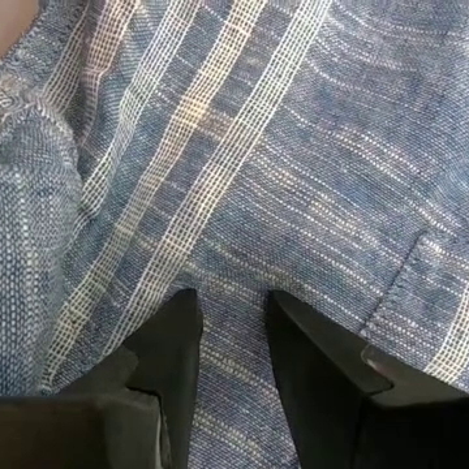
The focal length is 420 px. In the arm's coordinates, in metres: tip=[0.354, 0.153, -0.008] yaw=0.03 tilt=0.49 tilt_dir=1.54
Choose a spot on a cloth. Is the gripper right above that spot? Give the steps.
Cloth: pixel (336, 150)
Where the gripper would land: (230, 312)
Offset right in the picture ≈ 0.027 m
Offset up in the picture ≈ 0.042 m
Picture right, in the arm's axes = (cos(yaw), sin(yaw)) = (cos(0.03), sin(0.03)) = (1.000, 0.030)
Picture up, in the arm's axes = (-sin(yaw), cos(yaw)) = (-0.030, 1.000)
Move = offset right × picture right + offset up × picture up = 0.027 × (1.000, 0.030) + 0.042 × (-0.030, 1.000) = (0.026, 0.043) m
New position = tip + move = (0.354, 0.153) + (0.026, 0.043) = (0.380, 0.196) m
Length of the move = √(0.026² + 0.043²) = 0.050 m
Lined up (within 0.02 m)? 0.050 ≥ 0.02, so no
